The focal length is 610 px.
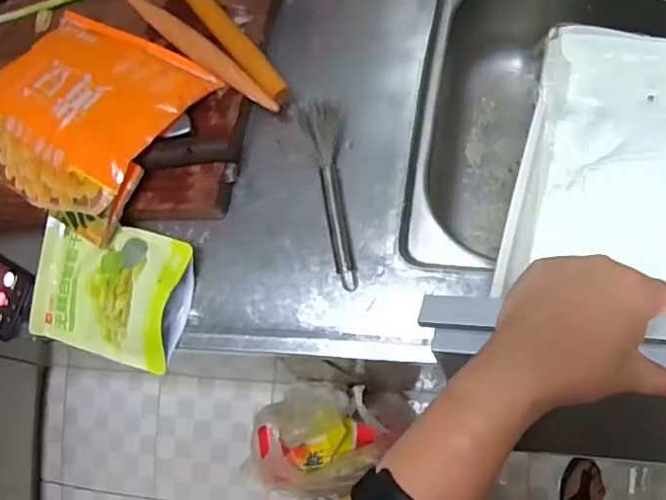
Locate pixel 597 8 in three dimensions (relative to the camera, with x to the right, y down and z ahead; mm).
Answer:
(328, -348, 742)

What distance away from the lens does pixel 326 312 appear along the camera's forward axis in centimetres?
57.3

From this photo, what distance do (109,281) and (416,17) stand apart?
17.35 inches

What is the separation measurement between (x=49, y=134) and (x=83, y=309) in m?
0.19

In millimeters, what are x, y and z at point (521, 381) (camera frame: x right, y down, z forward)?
(92, 64, 282)

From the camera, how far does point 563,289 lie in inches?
11.58

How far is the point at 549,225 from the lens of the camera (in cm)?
55.2

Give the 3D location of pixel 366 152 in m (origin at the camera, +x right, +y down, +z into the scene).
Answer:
(0.030, -0.097, 0.615)

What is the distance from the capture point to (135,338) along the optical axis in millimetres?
584

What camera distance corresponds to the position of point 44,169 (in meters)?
0.59

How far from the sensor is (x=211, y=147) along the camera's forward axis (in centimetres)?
57.3

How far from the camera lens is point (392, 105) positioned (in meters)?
0.63

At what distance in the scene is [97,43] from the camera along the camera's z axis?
25.78 inches

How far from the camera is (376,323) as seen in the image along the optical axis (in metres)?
0.56
